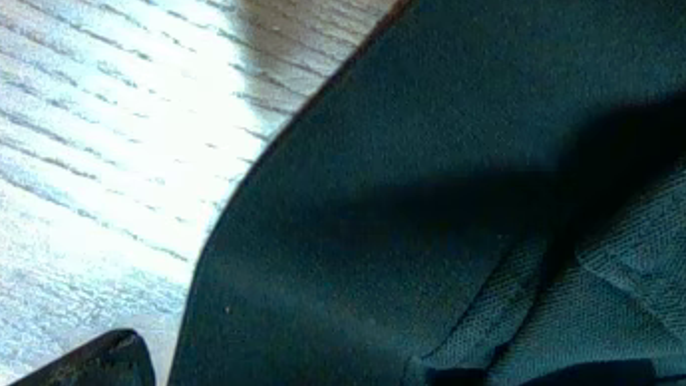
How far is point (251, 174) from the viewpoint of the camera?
0.156 meters

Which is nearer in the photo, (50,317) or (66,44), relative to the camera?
(66,44)

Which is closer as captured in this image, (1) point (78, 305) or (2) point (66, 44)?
(2) point (66, 44)

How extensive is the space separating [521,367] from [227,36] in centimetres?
9.7

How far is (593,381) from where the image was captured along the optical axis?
0.156m

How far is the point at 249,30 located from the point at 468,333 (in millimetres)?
81

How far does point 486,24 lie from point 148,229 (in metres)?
0.094

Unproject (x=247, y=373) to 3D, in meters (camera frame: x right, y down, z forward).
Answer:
(-0.023, 0.045, 0.174)

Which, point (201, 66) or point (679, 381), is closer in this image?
point (201, 66)

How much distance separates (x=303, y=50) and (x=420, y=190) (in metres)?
0.040

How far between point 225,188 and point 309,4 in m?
0.048

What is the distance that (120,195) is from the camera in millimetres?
161

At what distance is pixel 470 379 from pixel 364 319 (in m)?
0.029

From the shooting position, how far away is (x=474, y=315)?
0.141m

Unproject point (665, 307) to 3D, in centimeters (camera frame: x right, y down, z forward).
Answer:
(6.3, 2.3, 12.1)

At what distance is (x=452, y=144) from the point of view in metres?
0.140

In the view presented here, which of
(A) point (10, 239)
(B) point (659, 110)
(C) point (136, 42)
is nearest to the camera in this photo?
(B) point (659, 110)

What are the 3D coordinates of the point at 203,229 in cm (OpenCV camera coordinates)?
(-3.3, 0.8, 16.5)

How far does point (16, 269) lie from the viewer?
0.564ft

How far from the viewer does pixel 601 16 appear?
121 millimetres

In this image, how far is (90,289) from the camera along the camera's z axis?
17.4 centimetres

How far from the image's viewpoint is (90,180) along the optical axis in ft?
0.524

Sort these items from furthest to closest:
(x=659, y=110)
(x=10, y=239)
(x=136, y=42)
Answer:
(x=10, y=239) → (x=136, y=42) → (x=659, y=110)
